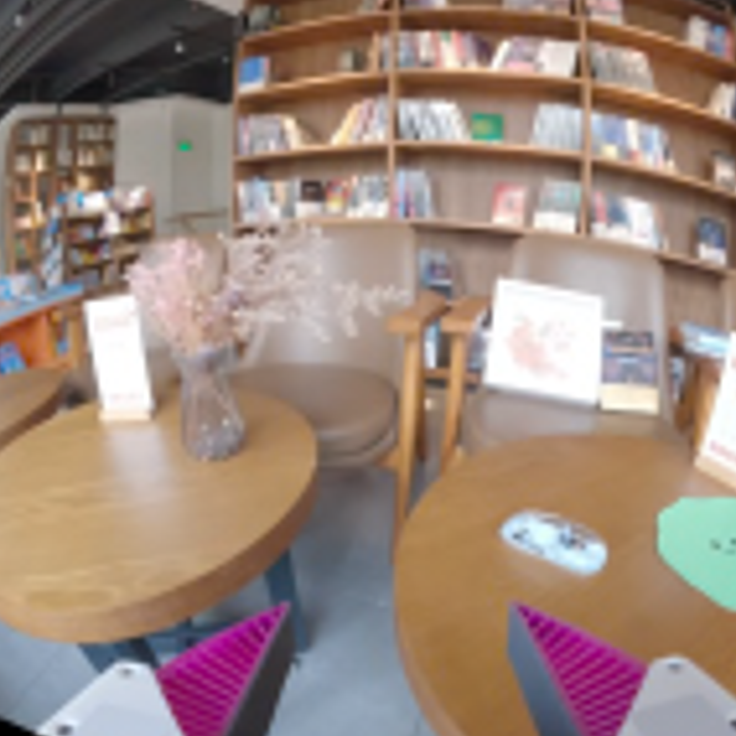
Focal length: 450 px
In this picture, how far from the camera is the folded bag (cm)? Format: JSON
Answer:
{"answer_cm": null}
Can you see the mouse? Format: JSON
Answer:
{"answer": true}
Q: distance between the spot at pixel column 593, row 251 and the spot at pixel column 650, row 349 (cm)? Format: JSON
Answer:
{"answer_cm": 31.8}
